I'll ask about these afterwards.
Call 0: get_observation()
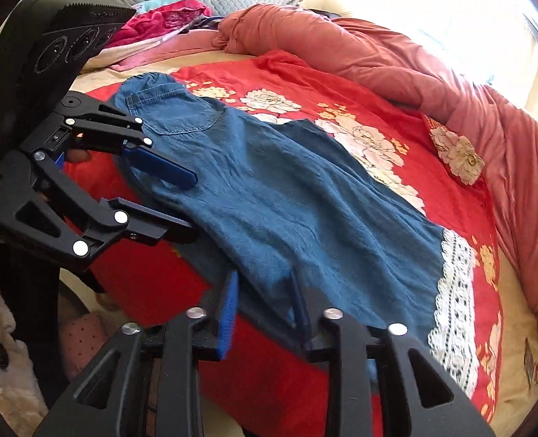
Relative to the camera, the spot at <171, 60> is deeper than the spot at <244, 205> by 40.6 cm.
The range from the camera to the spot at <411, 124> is 41.8 cm.
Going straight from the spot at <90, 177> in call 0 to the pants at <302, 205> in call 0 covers 21.2 cm.
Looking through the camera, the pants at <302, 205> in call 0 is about 17.4 cm away.
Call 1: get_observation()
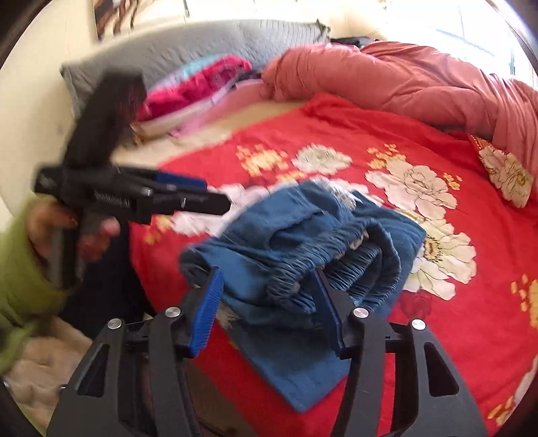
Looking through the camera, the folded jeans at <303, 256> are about 13.5 cm away.
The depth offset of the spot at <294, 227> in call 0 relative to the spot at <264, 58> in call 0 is -37.8 cm.
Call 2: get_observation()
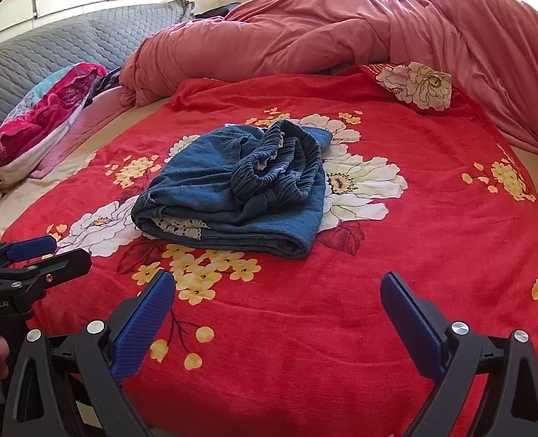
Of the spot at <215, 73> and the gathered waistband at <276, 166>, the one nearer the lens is the gathered waistband at <276, 166>.
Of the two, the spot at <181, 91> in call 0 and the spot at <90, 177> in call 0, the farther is the spot at <181, 91> in call 0.
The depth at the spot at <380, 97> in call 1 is 44.2 cm.
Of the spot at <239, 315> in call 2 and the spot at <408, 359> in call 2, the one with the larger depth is the spot at <239, 315> in call 2.
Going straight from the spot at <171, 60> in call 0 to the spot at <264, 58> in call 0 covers 34.1 cm.
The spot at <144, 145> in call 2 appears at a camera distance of 45.0 cm.
